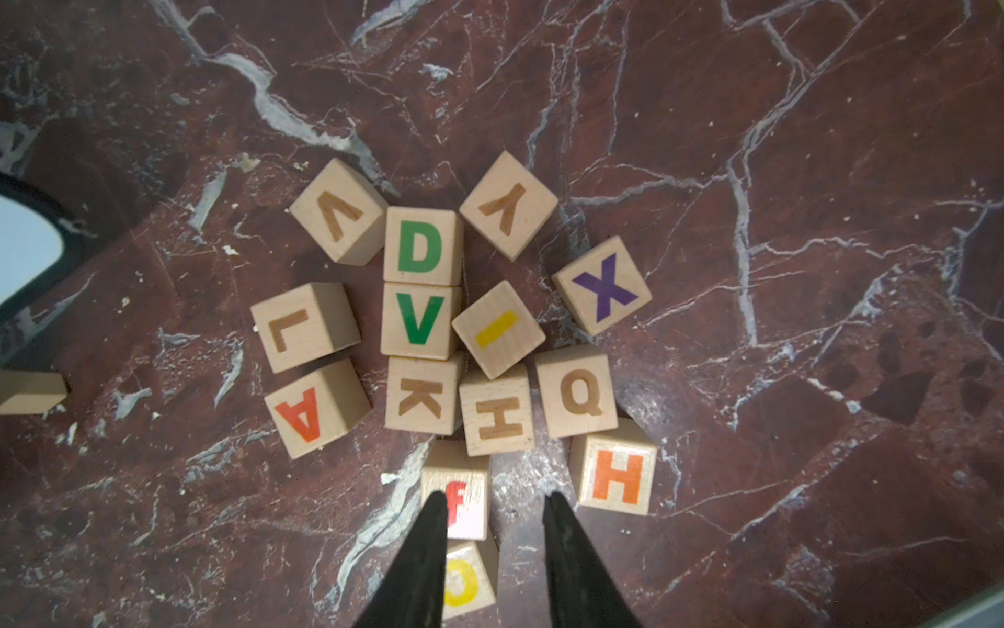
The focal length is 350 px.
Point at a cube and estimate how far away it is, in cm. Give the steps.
Location: (601, 284)
Endpoints: (568, 307), (636, 266)
Size in pixels = sqrt((636 - 568)^2 + (307 - 266)^2) = 79 px
True size: about 3.2 cm
Depth = focal length * true size / size in pixels = 350 * 3.2 / 79 = 14.2 cm
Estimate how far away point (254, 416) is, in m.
0.190
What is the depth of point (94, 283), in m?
0.191
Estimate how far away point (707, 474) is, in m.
0.178
